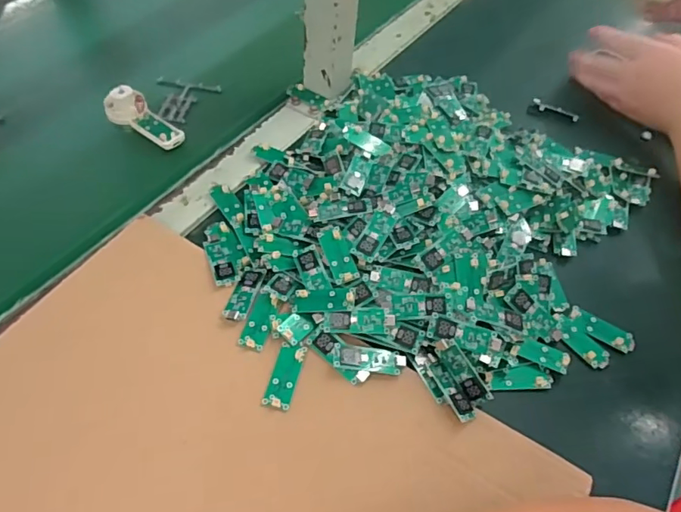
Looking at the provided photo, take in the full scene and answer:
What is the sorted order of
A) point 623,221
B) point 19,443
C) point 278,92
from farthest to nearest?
point 278,92 > point 623,221 > point 19,443

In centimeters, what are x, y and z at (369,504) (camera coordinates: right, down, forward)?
(1.9, 15.8, 33.0)

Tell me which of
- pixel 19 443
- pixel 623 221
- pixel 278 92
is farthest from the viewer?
pixel 278 92

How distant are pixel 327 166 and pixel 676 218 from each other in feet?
1.10

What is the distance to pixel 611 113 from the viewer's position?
59.2 cm

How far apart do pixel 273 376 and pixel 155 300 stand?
112 mm

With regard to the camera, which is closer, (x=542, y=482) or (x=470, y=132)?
(x=542, y=482)

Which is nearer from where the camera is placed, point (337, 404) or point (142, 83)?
point (337, 404)

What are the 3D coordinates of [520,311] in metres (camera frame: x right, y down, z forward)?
(0.139, 0.043, 0.400)

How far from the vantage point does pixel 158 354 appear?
37.1cm

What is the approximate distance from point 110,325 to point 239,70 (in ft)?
1.09

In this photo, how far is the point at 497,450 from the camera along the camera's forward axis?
1.145 ft

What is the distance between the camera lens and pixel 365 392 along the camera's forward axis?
364 millimetres

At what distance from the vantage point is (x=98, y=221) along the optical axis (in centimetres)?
46.5

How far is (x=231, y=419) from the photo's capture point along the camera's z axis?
0.34 meters

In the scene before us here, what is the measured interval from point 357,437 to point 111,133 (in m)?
0.38

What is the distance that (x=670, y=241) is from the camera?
0.48 m

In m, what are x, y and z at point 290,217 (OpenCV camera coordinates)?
(-0.042, -0.032, 0.437)

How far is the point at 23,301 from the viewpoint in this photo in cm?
39.6

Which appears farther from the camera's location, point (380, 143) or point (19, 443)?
point (380, 143)

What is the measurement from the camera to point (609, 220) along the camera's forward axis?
47.7cm

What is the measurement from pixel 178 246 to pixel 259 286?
0.256 feet

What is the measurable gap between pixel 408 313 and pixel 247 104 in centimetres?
29.9
